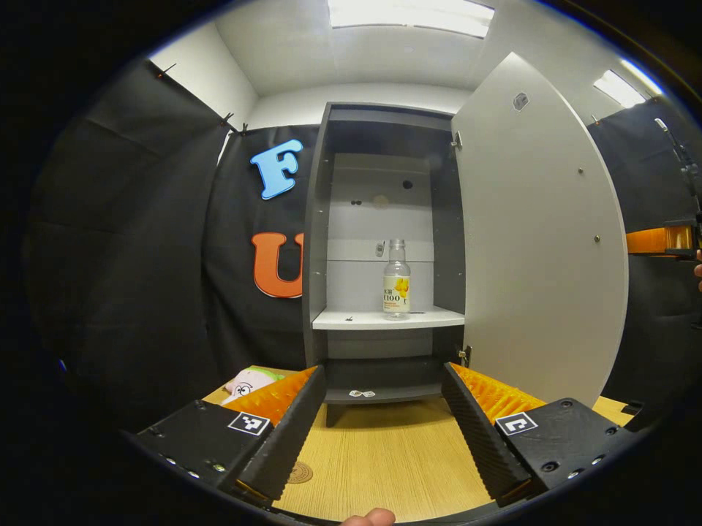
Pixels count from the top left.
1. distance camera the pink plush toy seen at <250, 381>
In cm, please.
53.2 cm
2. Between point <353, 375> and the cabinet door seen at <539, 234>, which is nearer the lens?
The cabinet door seen at <539, 234>
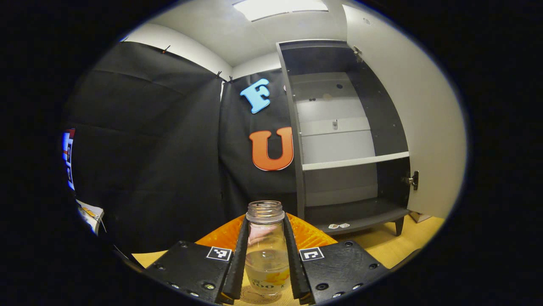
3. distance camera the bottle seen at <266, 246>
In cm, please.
8.7 cm
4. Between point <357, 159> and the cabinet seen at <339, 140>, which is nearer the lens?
Point <357, 159>
